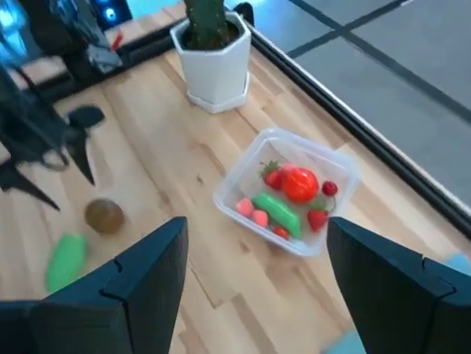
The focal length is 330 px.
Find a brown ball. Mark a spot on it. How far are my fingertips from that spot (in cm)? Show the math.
Where the fingertips would meet: pixel (267, 230), depth ≈ 10.9 cm
Brown ball: pixel (103, 211), depth ≈ 50.4 cm
Forward = object depth - fingertip depth = 50.4 - 10.9 = 39.5 cm
Right of the fingertips ≈ -21.7 cm
Down from the fingertips ≈ 3.8 cm
Distance = sqrt(forward^2 + right^2 + down^2) = sqrt(39.5^2 + (-21.7)^2 + 3.8^2) = 45.2 cm
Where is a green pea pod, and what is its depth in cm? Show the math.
Pixel: (267, 202)
Edge pixels: (258, 195), (300, 229)
Span in the image = sqrt((300 - 258)^2 + (229 - 195)^2) = 54 px
Real span ≈ 8.1 cm
Depth = focal length * real span / span in the image = 330 * 8.1 / 54 = 49.5 cm
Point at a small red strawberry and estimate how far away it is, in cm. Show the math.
Pixel: (273, 175)
Edge pixels: (271, 187), (274, 160)
Span in the image = sqrt((274 - 271)^2 + (187 - 160)^2) = 27 px
Real span ≈ 4.4 cm
Depth = focal length * real span / span in the image = 330 * 4.4 / 27 = 53.8 cm
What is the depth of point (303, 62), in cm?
199.9
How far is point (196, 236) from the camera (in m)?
0.51
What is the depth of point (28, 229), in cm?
54.8
